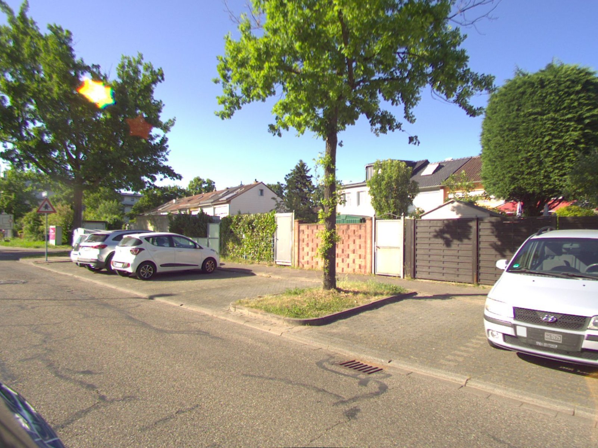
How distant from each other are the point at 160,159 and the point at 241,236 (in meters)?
7.13

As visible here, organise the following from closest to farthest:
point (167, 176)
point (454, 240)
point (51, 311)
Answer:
1. point (51, 311)
2. point (454, 240)
3. point (167, 176)

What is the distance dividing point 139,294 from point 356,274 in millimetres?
6840

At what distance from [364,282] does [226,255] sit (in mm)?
8265

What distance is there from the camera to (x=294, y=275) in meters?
14.7

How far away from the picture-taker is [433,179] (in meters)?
33.2

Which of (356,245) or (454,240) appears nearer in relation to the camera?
(454,240)

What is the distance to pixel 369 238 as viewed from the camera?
12510mm

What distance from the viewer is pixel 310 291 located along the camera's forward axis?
11.5 meters

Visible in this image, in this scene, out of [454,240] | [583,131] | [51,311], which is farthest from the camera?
[583,131]

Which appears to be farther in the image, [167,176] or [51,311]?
[167,176]

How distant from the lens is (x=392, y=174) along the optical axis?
16168 millimetres

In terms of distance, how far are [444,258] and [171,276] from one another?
8.88 metres

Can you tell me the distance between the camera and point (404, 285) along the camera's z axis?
11548mm

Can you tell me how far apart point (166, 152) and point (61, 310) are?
13379 millimetres

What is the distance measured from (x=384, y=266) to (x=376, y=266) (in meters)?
0.33

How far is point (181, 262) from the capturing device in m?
13.1

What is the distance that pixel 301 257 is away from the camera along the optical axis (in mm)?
14744

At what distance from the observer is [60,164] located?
23614 millimetres

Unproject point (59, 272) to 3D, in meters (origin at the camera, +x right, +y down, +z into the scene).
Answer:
(-10.71, 2.11, 17.32)

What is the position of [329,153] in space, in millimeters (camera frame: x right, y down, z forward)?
(706, -1588, 8570)

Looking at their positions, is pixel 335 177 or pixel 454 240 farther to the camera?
pixel 454 240

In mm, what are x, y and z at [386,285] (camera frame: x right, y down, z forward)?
(2812, 1912, 11831)
